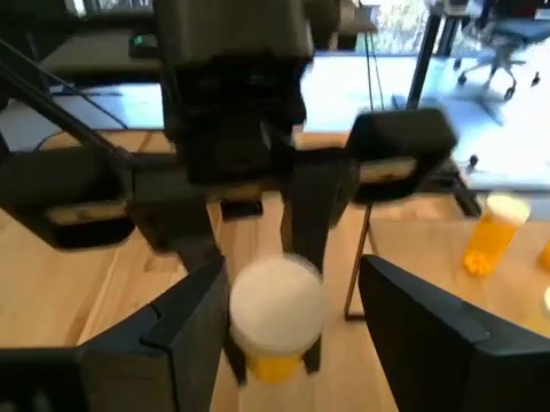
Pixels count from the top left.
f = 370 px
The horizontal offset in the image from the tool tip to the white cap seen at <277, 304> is 7 mm to the left.
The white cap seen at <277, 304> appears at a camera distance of 101 mm.
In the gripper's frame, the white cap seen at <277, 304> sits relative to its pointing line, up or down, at 5 mm down.
